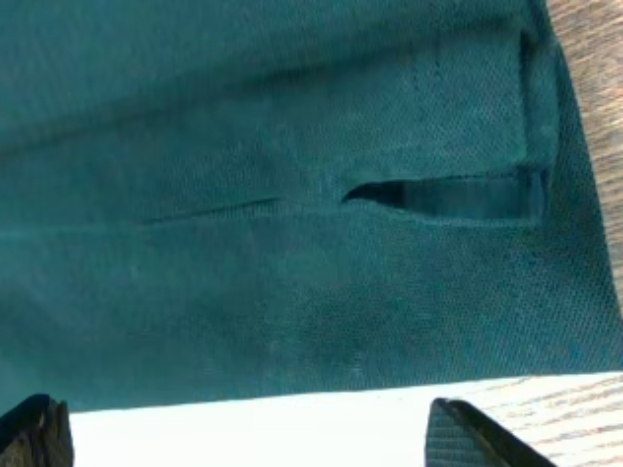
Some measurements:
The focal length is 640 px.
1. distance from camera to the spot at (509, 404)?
Roughly 173 mm
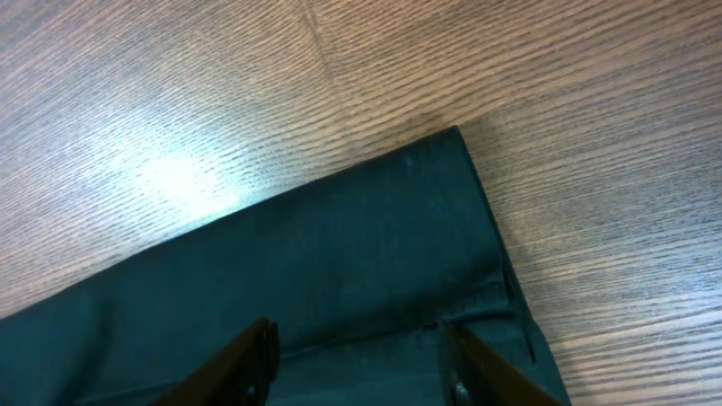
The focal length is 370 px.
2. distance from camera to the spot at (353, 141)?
Roughly 187 mm
